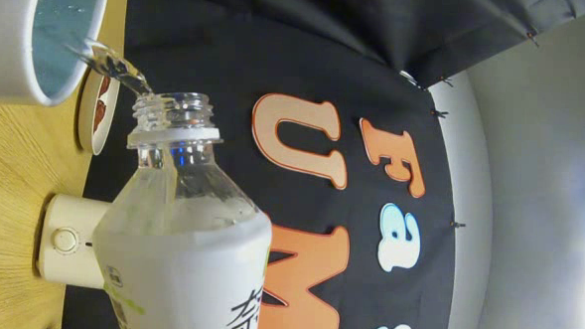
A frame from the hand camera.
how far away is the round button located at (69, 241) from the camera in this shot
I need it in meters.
I'd estimate 0.306 m.
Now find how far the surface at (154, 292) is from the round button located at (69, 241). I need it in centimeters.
About 32.6 cm.
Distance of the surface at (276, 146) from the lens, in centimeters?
I'd say 88.2 cm.
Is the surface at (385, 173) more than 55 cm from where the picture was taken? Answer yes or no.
Yes
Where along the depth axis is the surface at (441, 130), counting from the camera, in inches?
Maybe 63.0 in.
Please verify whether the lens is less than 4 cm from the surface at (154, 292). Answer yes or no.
No
